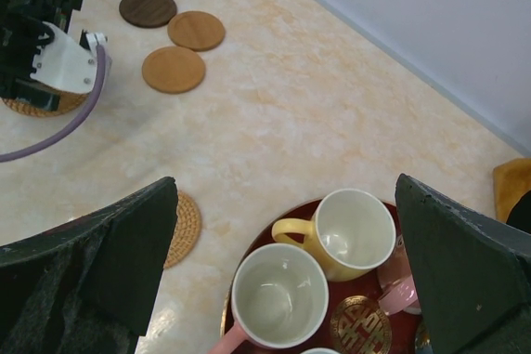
Measured at the fingertips, my distance to the pale yellow handled mug at (346,231) is 29.3 cm.
In this image, the pink mug at (279,296) sits on the gripper's left.
The approach-axis offset between the TCP and the pink mug at (279,296) is 3.8 cm.
